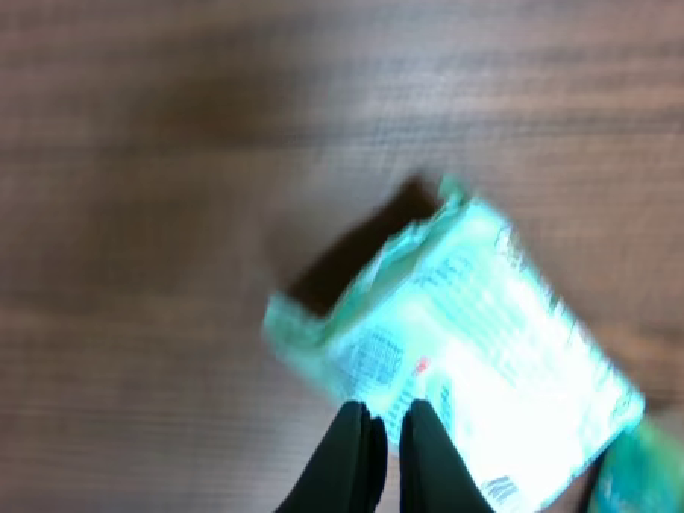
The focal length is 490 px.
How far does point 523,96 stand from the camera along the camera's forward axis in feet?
0.494

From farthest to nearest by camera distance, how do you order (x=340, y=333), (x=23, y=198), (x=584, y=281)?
1. (x=584, y=281)
2. (x=23, y=198)
3. (x=340, y=333)

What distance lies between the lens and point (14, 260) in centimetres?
15.1

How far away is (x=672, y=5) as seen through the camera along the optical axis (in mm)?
147

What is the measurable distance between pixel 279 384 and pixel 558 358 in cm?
9.0

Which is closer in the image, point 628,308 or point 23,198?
point 23,198

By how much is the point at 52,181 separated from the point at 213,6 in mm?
68

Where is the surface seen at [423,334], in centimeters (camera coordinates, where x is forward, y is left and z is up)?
(13.1, -2.2, -2.1)

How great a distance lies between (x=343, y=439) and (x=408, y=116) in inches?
4.11

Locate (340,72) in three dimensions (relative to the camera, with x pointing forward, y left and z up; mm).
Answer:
(145, 0, 54)

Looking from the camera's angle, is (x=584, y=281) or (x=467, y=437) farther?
(x=584, y=281)

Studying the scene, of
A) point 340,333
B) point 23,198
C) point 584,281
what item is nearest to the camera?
point 340,333

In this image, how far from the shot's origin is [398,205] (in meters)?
0.156

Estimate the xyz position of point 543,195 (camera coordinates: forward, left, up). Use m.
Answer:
(0.159, -0.067, 0.020)

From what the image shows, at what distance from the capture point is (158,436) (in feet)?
0.557

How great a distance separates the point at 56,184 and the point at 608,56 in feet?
0.564

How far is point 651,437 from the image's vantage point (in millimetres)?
168

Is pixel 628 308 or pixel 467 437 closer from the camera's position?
pixel 467 437

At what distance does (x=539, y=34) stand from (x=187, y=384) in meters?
0.158

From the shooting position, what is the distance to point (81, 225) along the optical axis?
15.0 cm

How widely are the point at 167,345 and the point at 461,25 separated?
5.31 inches

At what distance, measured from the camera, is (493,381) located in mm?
141

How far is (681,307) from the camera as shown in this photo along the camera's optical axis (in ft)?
0.574
